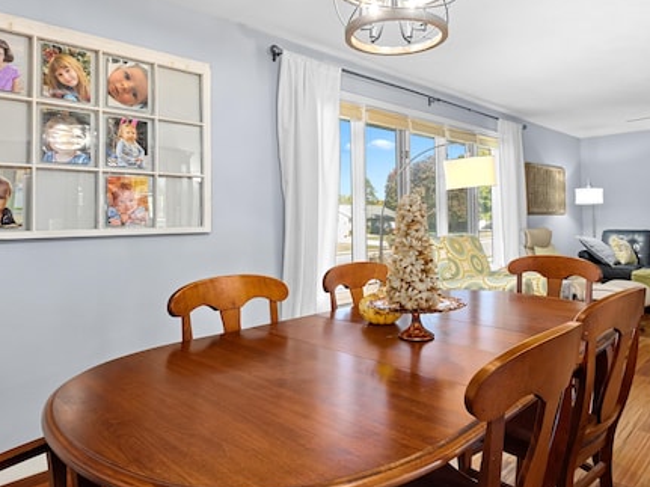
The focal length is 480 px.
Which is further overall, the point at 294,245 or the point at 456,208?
the point at 456,208

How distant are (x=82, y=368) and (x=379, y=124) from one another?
110 inches

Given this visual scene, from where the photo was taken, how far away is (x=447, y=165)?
148 inches

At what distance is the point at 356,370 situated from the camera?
1.26 metres

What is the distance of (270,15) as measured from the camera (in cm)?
296

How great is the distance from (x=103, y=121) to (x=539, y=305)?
7.58 ft

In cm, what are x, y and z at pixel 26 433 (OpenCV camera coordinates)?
(-139, 89, 237)

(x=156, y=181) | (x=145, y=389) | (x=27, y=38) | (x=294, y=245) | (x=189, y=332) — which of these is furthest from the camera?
(x=294, y=245)

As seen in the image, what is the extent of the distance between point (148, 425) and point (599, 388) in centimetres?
149

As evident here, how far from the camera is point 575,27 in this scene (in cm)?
306

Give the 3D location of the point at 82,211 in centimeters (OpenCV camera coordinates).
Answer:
(-121, -16, 250)

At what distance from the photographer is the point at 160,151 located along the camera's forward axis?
2749mm

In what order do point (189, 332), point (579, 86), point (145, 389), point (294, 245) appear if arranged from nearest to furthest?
point (145, 389)
point (189, 332)
point (294, 245)
point (579, 86)

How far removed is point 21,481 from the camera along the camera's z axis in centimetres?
230

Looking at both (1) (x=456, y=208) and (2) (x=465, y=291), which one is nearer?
(2) (x=465, y=291)

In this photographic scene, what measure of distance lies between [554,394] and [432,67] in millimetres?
3535

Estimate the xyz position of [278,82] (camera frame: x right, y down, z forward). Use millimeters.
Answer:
(-305, -1079, 3229)

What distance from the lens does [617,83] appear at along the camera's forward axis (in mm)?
4320

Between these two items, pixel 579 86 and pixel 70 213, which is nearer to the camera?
pixel 70 213

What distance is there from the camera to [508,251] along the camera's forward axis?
205 inches

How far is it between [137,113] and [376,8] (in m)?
1.57

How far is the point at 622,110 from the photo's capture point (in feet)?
17.7

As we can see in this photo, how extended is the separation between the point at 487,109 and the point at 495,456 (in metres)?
4.99
